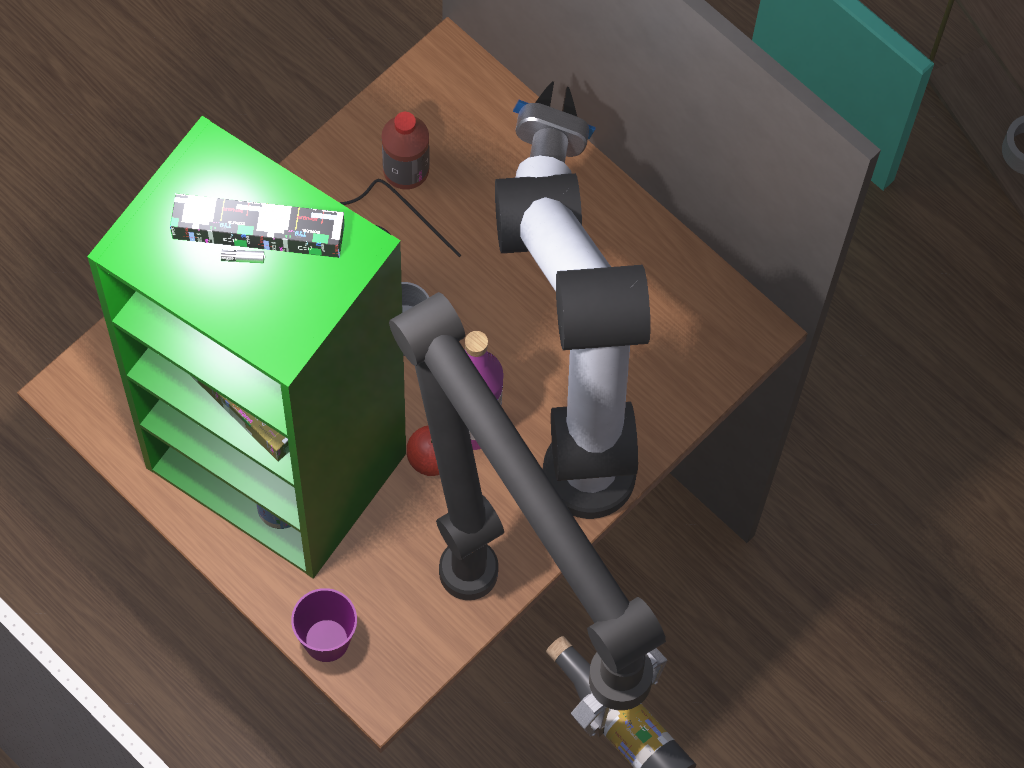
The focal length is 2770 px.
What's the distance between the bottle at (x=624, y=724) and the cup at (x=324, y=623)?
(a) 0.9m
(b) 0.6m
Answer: b
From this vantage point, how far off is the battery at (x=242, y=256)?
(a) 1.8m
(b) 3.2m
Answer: b
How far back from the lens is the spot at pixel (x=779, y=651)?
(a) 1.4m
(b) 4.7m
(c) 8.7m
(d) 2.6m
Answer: b
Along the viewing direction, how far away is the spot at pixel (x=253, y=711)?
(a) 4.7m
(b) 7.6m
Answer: a
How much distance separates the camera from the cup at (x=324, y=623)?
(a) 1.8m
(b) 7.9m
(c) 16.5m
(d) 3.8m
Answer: d
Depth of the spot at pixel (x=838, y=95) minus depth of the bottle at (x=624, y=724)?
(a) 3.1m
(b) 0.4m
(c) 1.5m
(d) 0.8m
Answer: c
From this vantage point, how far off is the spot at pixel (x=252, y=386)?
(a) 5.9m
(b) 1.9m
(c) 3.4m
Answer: c
